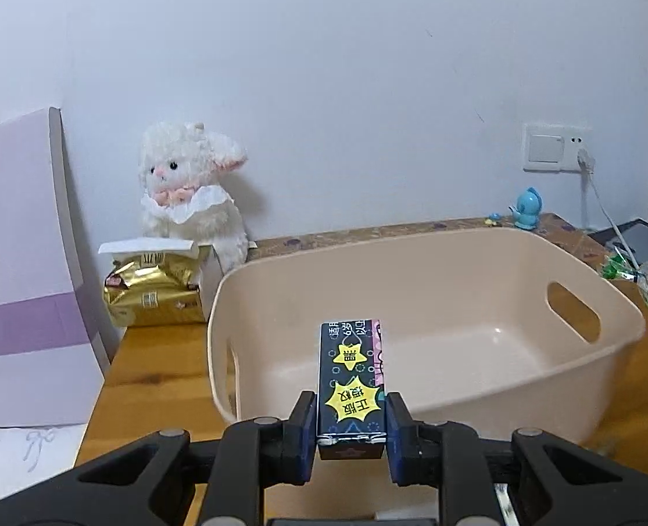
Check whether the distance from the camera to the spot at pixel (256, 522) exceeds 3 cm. yes
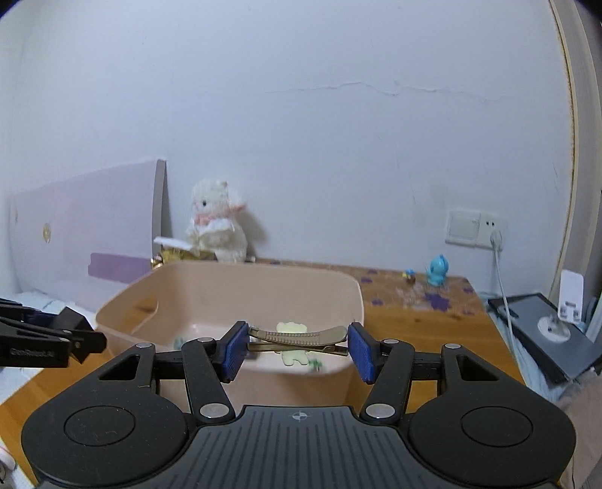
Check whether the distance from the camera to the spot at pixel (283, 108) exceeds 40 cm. yes
